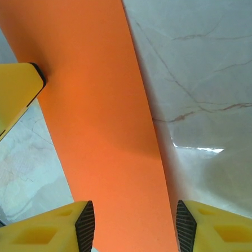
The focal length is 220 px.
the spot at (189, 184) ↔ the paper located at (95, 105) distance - 6.4 cm
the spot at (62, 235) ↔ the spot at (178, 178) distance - 6.1 cm
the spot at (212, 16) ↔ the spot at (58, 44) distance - 8.2 cm
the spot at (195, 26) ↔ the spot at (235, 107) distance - 3.1 cm
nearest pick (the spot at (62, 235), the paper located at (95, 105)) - the spot at (62, 235)
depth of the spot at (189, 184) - 10.3 cm
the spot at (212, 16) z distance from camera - 7.0 cm
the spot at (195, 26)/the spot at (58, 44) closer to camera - the spot at (195, 26)
